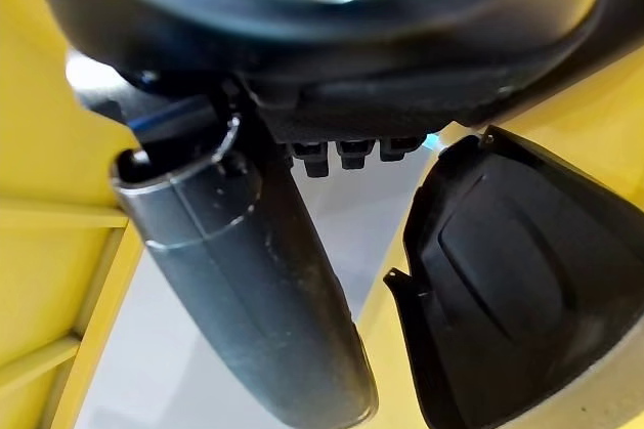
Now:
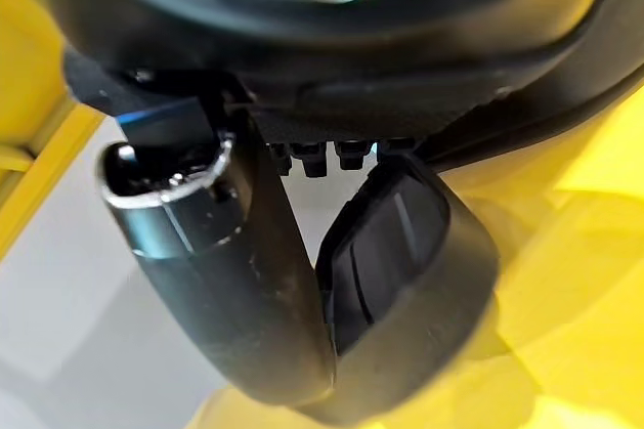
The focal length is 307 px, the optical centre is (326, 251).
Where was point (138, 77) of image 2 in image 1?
on the gripper
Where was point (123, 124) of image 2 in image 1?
on the gripper
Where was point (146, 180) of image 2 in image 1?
on the gripper
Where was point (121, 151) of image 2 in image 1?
on the gripper
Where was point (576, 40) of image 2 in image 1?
on the gripper
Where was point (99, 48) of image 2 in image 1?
on the gripper
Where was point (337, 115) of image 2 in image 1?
on the gripper
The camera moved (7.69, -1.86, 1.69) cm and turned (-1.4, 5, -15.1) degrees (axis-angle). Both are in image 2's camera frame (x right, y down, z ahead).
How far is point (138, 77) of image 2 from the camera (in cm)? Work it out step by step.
Match in image 1: it moves with the camera, so can't triangulate
Depth ≈ 5.0 cm
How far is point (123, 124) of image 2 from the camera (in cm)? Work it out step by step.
Match in image 1: it moves with the camera, so can't triangulate
Depth ≈ 5.5 cm
